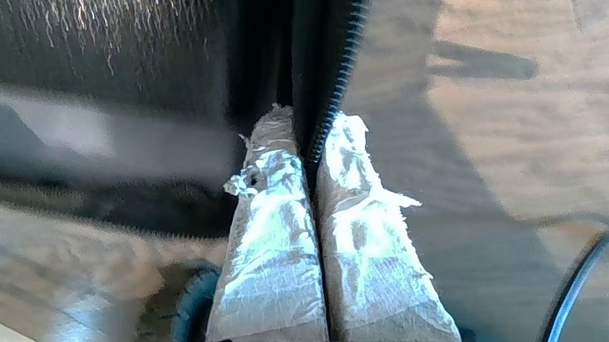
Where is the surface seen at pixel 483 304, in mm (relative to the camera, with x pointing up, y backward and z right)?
(-140, -505, 184)

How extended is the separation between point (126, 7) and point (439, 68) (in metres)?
0.182

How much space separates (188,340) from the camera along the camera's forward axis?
0.383 meters

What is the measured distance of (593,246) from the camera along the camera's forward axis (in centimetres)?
41.0

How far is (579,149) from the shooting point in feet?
1.056

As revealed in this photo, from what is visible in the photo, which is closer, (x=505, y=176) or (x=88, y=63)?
(x=88, y=63)

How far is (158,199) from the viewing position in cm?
37.9

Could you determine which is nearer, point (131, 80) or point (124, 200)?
point (131, 80)

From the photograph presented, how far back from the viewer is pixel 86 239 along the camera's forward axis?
0.454 m

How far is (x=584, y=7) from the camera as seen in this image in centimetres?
24.4

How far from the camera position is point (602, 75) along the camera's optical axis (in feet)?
0.902

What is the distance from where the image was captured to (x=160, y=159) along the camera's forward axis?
0.339m

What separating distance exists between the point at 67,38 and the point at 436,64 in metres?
0.218

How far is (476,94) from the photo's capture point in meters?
0.291

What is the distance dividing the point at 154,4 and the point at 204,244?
0.247 m

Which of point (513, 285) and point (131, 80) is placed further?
point (513, 285)

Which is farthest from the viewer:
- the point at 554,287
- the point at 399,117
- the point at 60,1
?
the point at 554,287

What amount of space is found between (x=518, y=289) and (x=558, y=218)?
12.2 centimetres

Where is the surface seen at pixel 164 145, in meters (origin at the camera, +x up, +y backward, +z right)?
(0.018, -0.326, -0.101)

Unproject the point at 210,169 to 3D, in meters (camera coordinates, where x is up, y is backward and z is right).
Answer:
(0.001, -0.341, -0.071)

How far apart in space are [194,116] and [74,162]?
0.123 metres

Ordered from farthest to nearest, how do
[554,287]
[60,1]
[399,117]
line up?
[554,287] > [399,117] > [60,1]

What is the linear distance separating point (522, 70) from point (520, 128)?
4.9 centimetres
